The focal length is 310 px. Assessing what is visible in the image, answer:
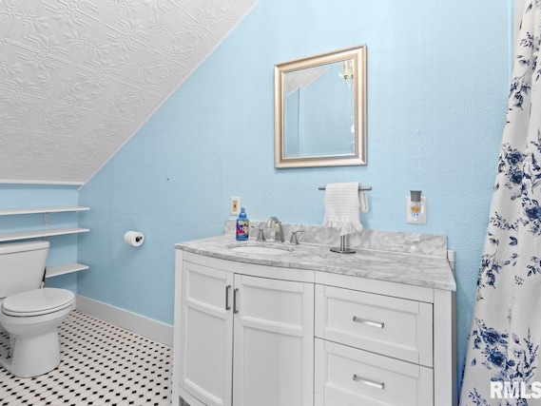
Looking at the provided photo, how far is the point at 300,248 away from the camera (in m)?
1.60

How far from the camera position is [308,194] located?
173cm

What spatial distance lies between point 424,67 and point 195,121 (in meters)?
1.40

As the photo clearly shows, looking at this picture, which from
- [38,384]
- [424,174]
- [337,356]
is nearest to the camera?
[337,356]

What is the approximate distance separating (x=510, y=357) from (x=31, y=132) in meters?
2.64

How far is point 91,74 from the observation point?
177cm

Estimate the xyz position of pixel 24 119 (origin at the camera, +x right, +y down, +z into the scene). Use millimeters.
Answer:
(-1496, -508, 1813)

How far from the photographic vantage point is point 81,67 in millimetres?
1701

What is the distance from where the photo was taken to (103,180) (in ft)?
8.47

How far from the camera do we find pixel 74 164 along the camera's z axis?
2410mm

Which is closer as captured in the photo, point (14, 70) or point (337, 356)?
point (337, 356)

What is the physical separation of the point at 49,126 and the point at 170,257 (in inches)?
46.1

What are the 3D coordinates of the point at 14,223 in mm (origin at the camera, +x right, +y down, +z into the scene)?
(-2032, 166, 2369)

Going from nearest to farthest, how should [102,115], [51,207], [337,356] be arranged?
[337,356], [102,115], [51,207]

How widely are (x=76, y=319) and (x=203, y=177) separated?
176 cm

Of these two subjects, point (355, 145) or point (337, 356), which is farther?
point (355, 145)

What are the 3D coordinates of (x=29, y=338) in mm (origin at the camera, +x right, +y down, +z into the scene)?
(-1446, 817, 1795)

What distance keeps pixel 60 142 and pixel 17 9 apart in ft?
3.15

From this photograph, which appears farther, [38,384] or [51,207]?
[51,207]

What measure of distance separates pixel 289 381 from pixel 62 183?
2433 millimetres

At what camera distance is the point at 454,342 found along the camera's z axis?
1303 mm

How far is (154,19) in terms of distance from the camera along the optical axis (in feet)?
5.47

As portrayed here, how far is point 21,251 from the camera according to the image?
206cm
